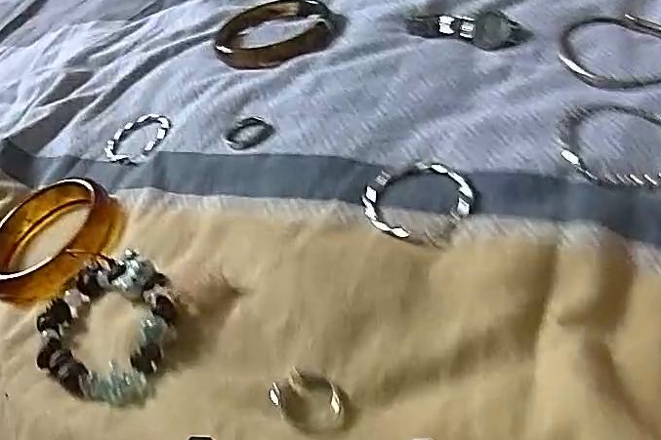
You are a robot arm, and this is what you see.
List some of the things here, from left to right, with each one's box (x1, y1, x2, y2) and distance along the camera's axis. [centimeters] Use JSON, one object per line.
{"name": "beaded bracelet", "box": [36, 250, 179, 406], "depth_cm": 22.7}
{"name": "silver bangle", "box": [269, 370, 349, 434], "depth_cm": 18.3}

